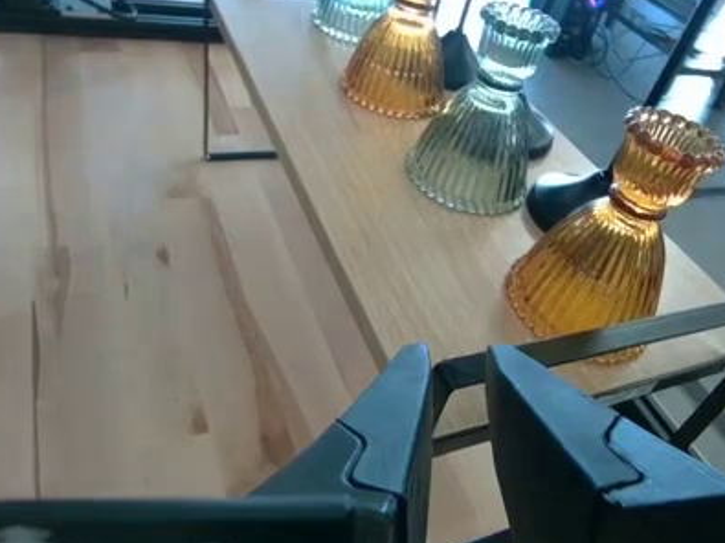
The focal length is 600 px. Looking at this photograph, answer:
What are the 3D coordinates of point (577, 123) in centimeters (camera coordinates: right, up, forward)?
(102.8, 70.7, 276.2)

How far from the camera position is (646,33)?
303.6cm

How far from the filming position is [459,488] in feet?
1.141

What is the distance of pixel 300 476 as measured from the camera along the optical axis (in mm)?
62

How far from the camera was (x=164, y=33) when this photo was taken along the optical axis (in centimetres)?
70.6

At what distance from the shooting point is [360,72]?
0.368m

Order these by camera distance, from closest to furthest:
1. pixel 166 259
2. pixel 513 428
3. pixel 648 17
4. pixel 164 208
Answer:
pixel 513 428
pixel 166 259
pixel 164 208
pixel 648 17

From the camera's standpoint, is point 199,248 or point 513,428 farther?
point 199,248

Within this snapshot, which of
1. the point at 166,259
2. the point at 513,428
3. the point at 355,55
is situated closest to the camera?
the point at 513,428

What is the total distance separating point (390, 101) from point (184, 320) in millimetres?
197

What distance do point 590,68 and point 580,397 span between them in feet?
12.199

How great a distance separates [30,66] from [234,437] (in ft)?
1.534

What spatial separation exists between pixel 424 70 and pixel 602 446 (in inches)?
13.05

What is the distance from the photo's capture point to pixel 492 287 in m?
0.266

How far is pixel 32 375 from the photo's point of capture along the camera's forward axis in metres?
0.359

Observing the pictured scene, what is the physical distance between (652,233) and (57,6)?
0.681 m

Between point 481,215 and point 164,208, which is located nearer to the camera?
point 481,215

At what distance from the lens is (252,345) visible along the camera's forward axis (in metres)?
0.402

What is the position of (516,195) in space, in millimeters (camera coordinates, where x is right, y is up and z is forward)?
(82, 40, 310)

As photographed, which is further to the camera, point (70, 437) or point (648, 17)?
point (648, 17)

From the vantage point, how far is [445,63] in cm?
40.7

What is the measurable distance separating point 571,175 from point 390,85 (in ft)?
0.404

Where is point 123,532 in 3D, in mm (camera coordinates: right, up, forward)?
(-13, -14, 34)
